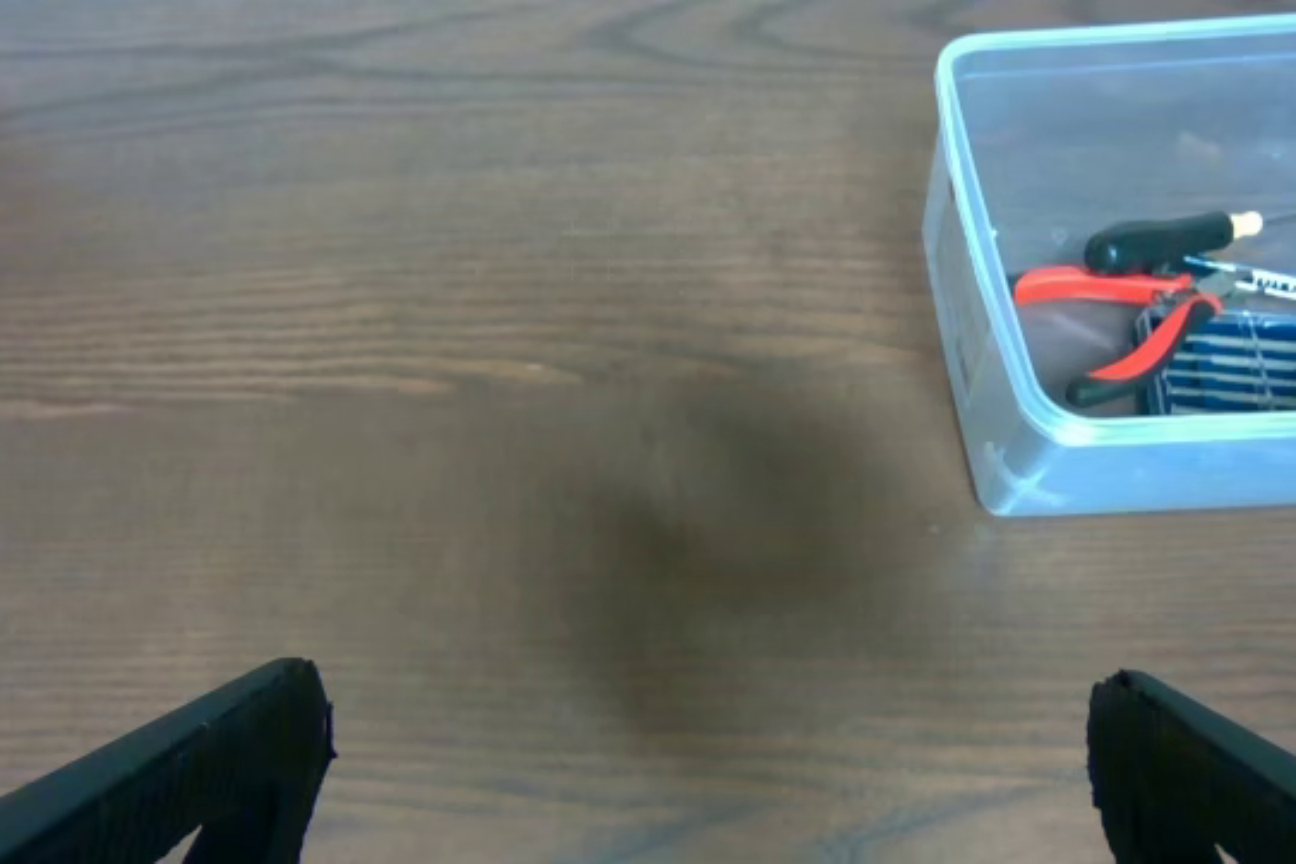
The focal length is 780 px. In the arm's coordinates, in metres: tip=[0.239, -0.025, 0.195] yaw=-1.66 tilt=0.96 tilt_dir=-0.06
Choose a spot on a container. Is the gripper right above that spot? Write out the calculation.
Container: at (1278, 111)
Where the gripper would land: (728, 810)
Error right in the picture ≈ 0.248 m
Error up in the picture ≈ 0.280 m
Picture right, in the arm's axes = (cos(yaw), sin(yaw)) = (cos(-1.66), sin(-1.66)) = (-0.089, -0.996)
Picture up, in the arm's axes = (-sin(yaw), cos(yaw)) = (0.996, -0.089)
Move = error right × picture right + error up × picture up = 0.248 × (-0.089, -0.996) + 0.280 × (0.996, -0.089) = (0.257, -0.272) m
Target = tip + move = (0.239, -0.025) + (0.257, -0.272) = (0.496, -0.297) m
Length of the move = √(0.257² + (-0.272)²) = 0.374 m
Lined up (within 0.02 m)? 0.374 ≥ 0.02, so no
